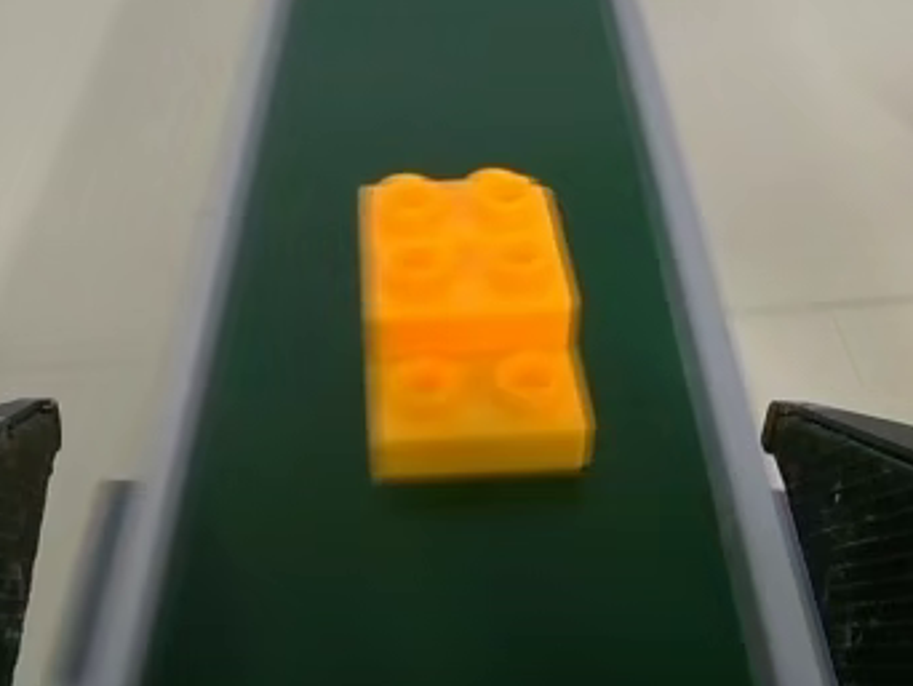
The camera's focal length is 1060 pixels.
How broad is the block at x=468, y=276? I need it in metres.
Roughly 0.027m
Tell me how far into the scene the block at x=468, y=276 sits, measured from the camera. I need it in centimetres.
Roughly 14.2cm
